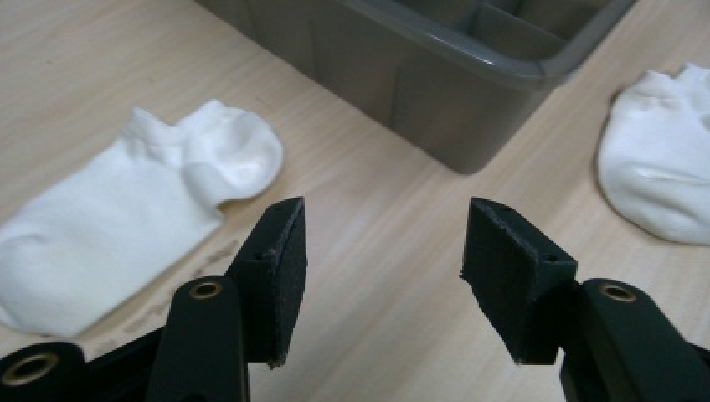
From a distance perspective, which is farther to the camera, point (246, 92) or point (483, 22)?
point (246, 92)

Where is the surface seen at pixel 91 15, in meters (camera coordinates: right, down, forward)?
(-0.193, -0.136, 0.264)

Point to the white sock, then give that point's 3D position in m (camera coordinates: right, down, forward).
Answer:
[126,208], at (-0.115, 0.004, 0.181)

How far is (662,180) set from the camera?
18.2 centimetres

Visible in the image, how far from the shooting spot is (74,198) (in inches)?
7.22

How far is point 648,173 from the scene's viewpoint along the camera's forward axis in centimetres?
18.9

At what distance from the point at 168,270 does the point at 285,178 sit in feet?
0.238

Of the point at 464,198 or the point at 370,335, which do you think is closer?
the point at 370,335

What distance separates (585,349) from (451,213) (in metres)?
0.127

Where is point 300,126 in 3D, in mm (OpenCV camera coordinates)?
(-32, -44, 215)

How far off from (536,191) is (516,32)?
3.42 inches

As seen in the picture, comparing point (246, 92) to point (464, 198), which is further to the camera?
point (246, 92)

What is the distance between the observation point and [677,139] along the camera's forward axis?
0.703ft

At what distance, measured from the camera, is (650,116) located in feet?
0.725

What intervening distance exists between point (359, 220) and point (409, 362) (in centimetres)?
7.0

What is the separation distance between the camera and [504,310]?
0.267 ft

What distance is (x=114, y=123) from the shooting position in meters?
0.213

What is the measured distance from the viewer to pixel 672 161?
0.207 m
